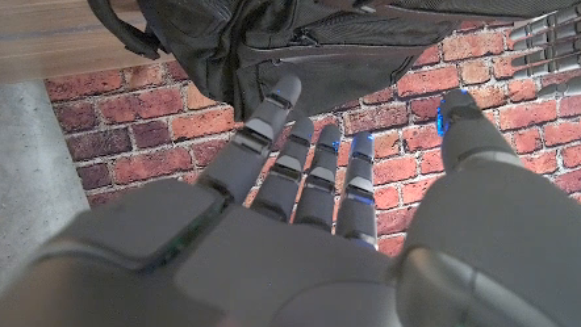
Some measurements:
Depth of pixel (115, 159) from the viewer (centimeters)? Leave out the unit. 83.0
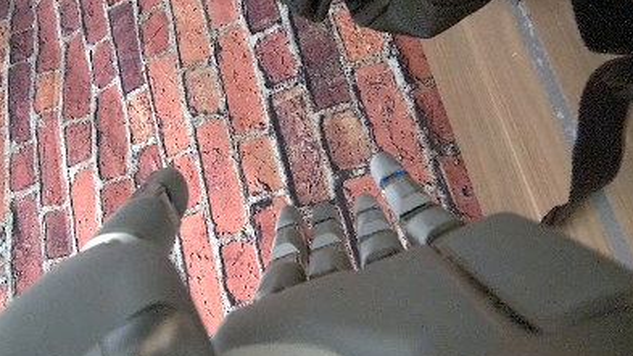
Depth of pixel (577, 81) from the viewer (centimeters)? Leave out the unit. 24.5
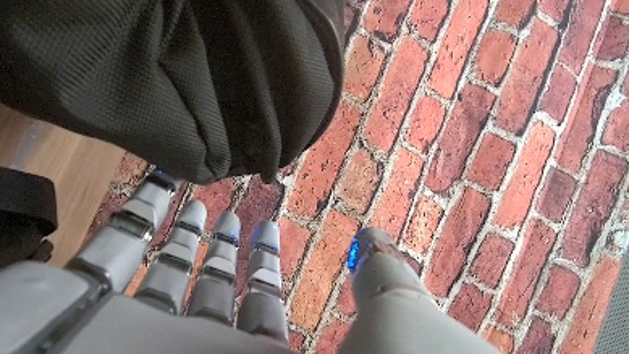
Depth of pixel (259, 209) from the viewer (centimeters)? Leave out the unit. 57.0
